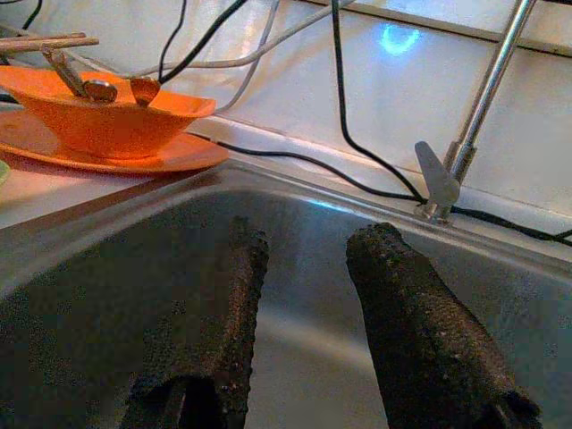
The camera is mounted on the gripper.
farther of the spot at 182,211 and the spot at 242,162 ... The spot at 242,162
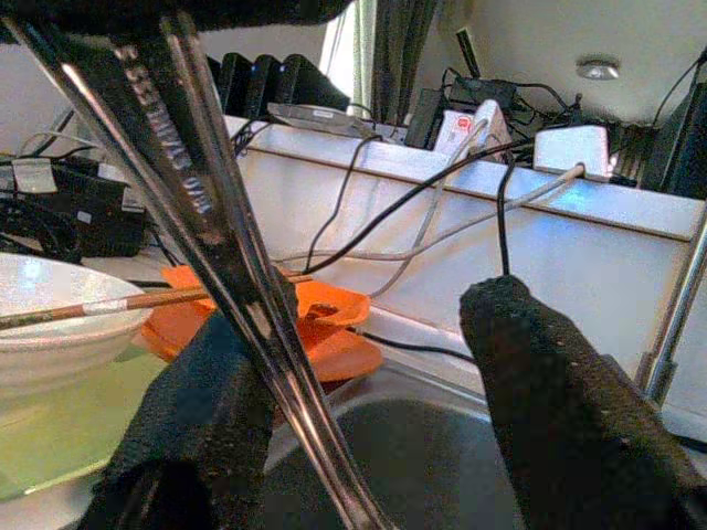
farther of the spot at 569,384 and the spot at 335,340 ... The spot at 335,340
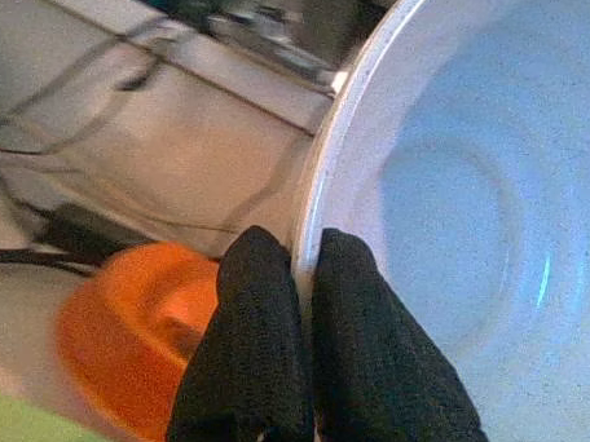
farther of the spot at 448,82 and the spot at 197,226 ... The spot at 197,226
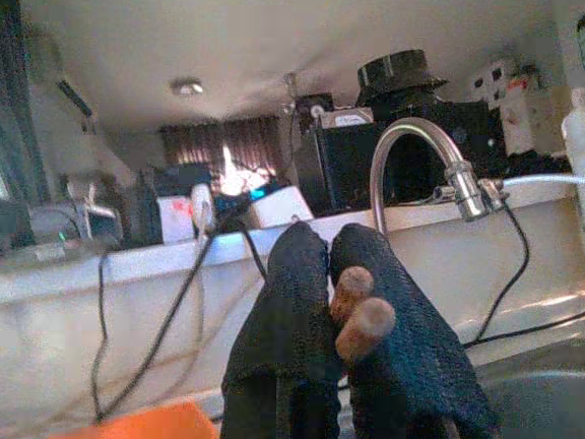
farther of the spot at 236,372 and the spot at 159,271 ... The spot at 159,271
